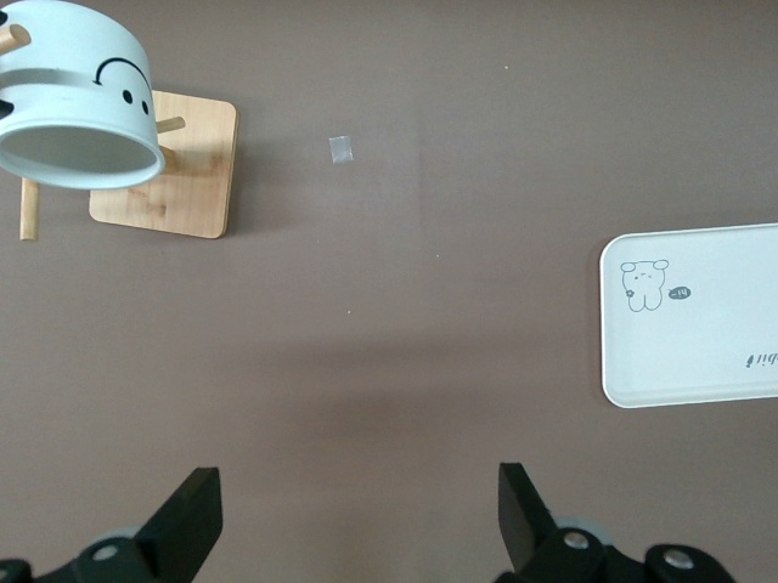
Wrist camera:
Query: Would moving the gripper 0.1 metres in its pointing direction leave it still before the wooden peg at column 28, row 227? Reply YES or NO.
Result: YES
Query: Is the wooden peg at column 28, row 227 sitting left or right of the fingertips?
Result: left
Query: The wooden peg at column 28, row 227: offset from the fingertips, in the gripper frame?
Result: 0.247 metres to the left, then 0.096 metres up, then 0.174 metres forward
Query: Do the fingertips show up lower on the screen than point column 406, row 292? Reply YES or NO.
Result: YES
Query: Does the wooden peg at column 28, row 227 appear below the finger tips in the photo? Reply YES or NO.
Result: NO
